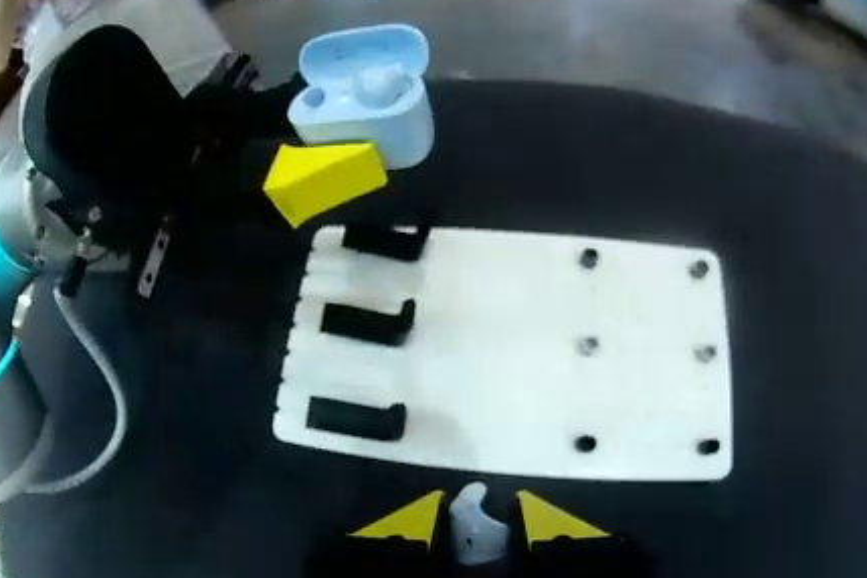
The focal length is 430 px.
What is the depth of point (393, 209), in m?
0.304
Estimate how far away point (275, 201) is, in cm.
12.9
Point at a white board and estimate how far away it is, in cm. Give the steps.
Position in the image: (494, 378)
Edge pixels: (500, 474), (517, 234)
Size in the image = sqrt((517 - 500)**2 + (474 - 234)**2) = 241 px
Real size ~ 15.7 cm
Distance from the camera = focal length * real size / size in the image = 430 * 15.7 / 241 = 28.0 cm
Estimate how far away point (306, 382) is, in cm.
26.3
